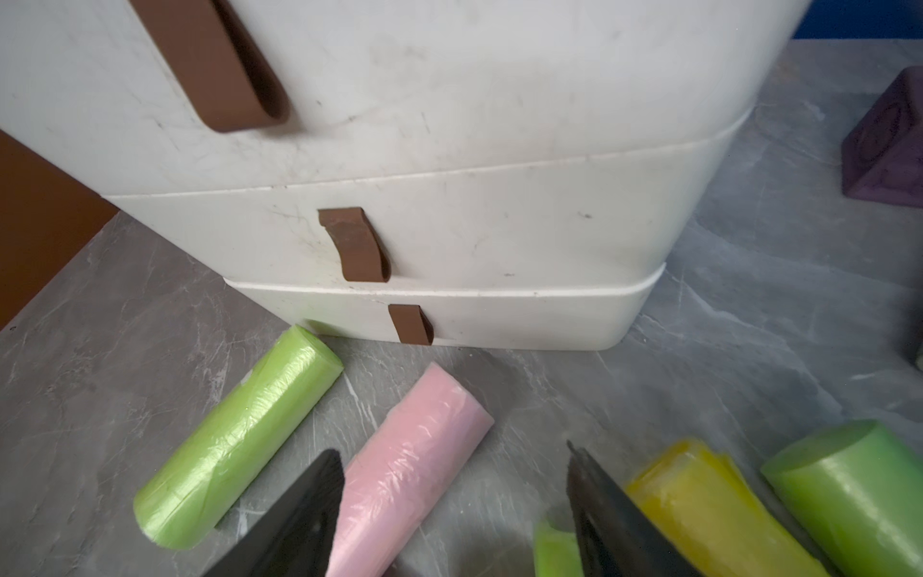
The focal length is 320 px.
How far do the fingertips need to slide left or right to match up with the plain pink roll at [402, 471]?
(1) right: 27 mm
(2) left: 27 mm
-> 2
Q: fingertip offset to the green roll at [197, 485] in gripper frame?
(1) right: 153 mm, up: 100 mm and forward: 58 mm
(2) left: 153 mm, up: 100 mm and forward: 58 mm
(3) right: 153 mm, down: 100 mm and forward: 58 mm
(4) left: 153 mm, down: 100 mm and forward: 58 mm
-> 4
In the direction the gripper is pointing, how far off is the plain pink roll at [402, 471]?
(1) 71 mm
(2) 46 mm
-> 2
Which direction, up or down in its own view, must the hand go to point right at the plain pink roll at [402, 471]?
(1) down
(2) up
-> 1
